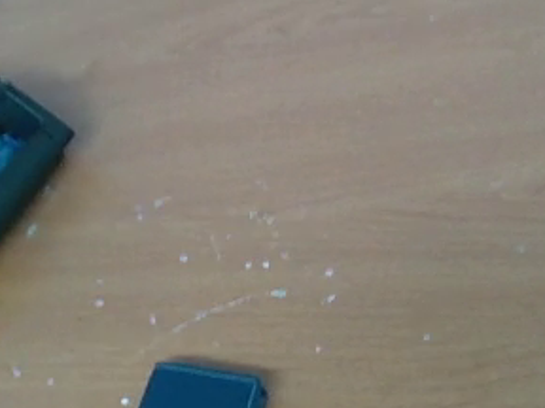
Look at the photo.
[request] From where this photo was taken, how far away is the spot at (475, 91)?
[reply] Somewhere near 509 mm.
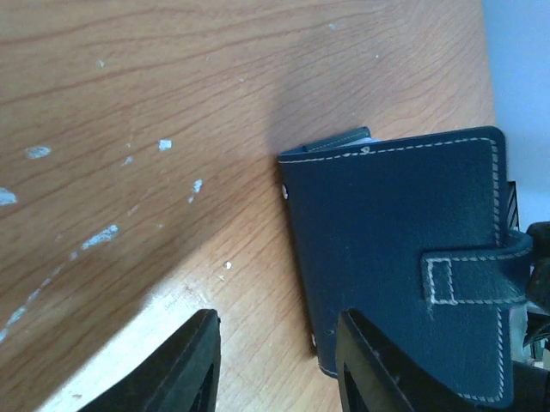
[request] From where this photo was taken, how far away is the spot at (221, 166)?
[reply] Somewhere near 124 mm.
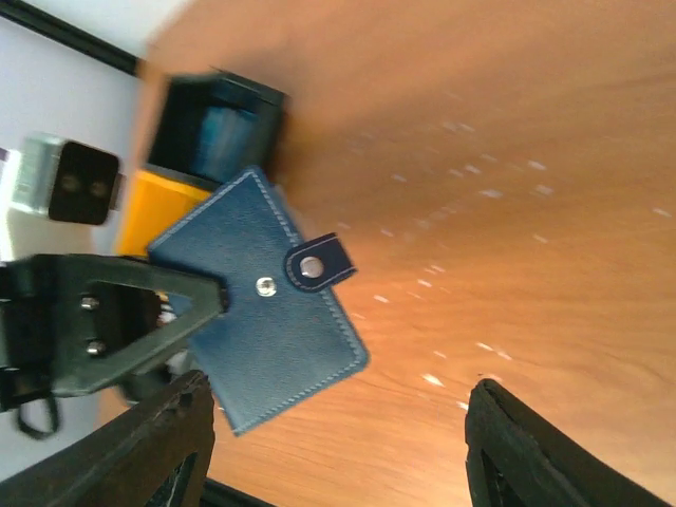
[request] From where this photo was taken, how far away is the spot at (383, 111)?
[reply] Somewhere near 365 mm.
